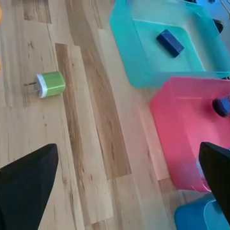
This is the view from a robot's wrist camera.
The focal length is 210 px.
Determine whether the small hourglass at [224, 105] is within 200mm of the end-effector fingertips. Yes or no?
no
How far past the fingertips, in the pointing direction, is the green plug at [50, 84]? Report lengths in mm.
183mm
The green plug at [50, 84] right of the gripper? Yes or no?
no
